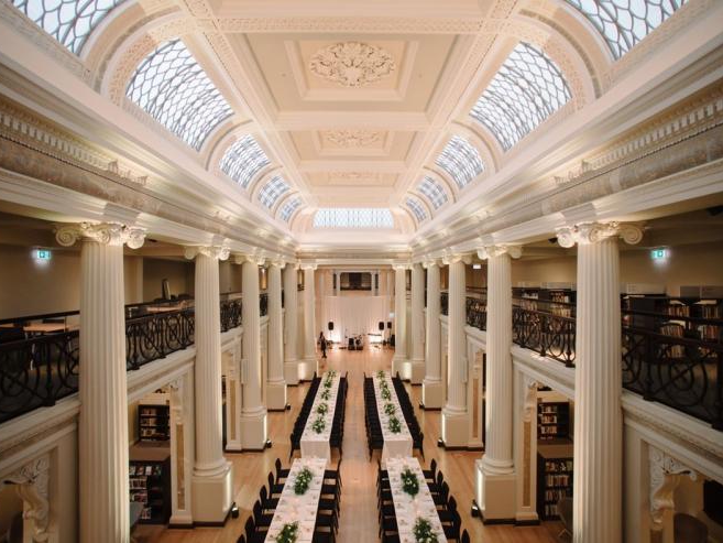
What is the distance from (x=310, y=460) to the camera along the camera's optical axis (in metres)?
9.76

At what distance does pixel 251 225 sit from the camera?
10.9 meters

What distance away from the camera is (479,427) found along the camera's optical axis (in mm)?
12403

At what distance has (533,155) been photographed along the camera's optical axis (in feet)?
20.3

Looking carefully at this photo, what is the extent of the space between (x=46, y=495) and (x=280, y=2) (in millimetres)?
5770

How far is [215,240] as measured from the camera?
857cm

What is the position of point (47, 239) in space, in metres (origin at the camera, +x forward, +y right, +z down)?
(8.18, -6.12, -0.62)

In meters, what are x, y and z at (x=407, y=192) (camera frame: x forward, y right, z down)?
(14.25, 1.57, -2.70)

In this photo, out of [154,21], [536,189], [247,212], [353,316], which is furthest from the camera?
[353,316]

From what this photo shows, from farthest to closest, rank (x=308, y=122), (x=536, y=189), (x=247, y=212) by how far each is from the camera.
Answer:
(x=247, y=212) > (x=308, y=122) > (x=536, y=189)

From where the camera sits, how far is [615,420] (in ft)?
16.2

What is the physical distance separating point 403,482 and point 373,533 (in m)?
1.13

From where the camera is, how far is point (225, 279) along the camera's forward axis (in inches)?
806

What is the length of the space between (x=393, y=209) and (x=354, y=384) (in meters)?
8.40

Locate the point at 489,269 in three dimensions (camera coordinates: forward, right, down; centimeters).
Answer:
(867, 264, -5)

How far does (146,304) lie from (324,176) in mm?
6566

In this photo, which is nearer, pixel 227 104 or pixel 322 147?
pixel 227 104

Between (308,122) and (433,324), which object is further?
(433,324)

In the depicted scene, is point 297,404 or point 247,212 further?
point 297,404

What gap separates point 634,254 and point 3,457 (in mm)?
12519

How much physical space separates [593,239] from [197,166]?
6.33 m

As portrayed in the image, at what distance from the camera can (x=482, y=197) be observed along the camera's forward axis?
775 centimetres

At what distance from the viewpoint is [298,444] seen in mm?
12057
